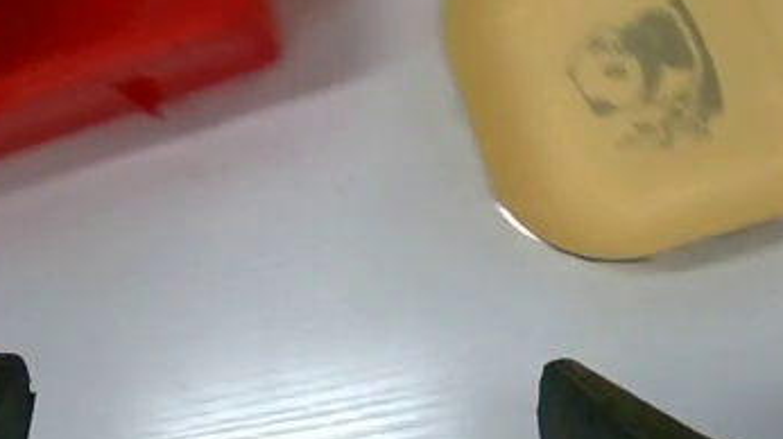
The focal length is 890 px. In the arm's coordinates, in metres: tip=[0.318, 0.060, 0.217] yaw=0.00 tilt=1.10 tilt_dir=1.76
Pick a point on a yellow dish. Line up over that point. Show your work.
Yellow dish: at (684, 39)
Spot straight below the gripper: (483, 416)
Offset right in the image ≈ 0.080 m
Offset up in the image ≈ 0.140 m
Image right, in the arm's axes = (cos(yaw), sin(yaw)) = (cos(0.00), sin(0.00)) = (1.000, 0.000)
Image up, in the arm's axes = (-sin(yaw), cos(yaw)) = (0.000, 1.000)
Move = offset right × image right + offset up × image up = 0.080 × (1.000, 0.000) + 0.140 × (0.000, 1.000) = (0.080, 0.140) m
Goal = tip + move = (0.318, 0.060) + (0.080, 0.140) = (0.398, 0.200) m
Distance to move = √(0.080² + 0.140²) = 0.161 m
Lined up already (within 0.02 m)? 0.161 ≥ 0.02, so no
